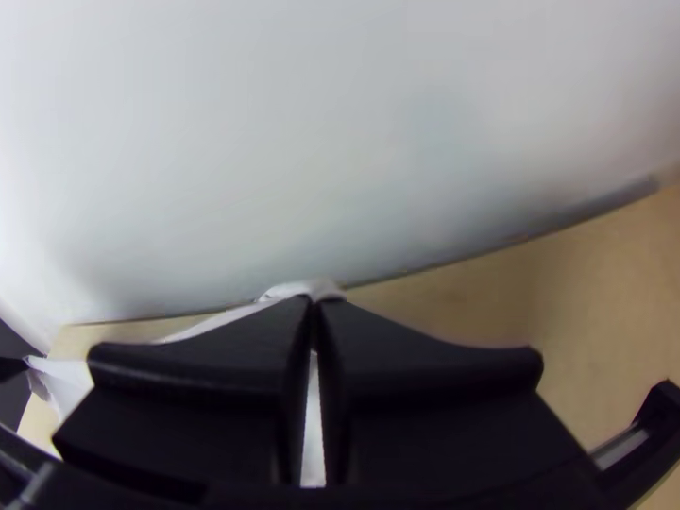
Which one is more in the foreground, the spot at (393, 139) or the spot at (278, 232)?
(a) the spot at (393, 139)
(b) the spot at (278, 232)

a

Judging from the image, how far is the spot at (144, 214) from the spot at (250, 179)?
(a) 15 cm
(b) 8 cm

a

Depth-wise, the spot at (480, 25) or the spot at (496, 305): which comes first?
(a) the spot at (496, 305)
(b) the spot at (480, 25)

b

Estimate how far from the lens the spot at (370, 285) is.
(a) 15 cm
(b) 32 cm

b

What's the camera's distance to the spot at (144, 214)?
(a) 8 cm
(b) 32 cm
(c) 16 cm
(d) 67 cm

b

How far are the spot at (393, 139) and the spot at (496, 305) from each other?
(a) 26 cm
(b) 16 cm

b

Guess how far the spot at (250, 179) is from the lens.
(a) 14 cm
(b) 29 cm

b

